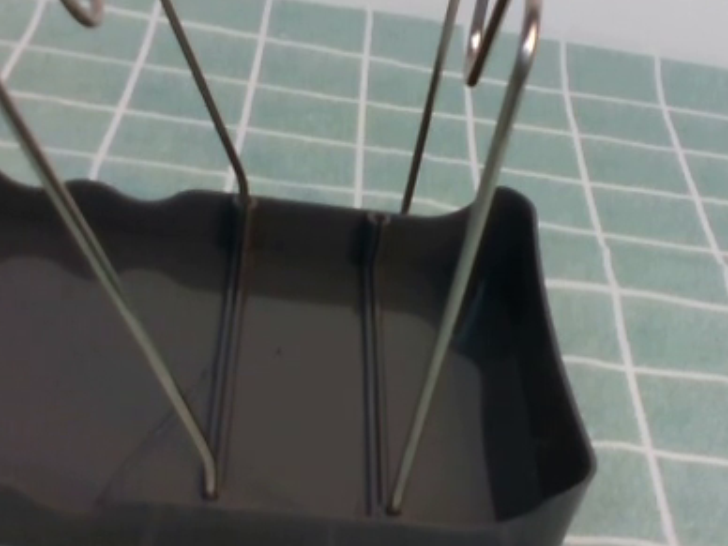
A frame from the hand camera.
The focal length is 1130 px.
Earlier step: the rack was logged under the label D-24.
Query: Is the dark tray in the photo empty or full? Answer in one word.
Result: Empty
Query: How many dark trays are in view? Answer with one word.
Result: One
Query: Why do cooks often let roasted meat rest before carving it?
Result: Resting helps the meat keep its juices when it is cut.
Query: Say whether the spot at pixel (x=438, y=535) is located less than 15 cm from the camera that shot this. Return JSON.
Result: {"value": false}
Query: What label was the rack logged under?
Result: The rack was logged under the label D-24.
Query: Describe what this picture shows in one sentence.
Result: A dark tray with bent metal wires rising from it sits on a green surface with a grid of white lines.
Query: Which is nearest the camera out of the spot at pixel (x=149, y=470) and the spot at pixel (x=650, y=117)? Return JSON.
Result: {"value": "spot at pixel (x=149, y=470)"}
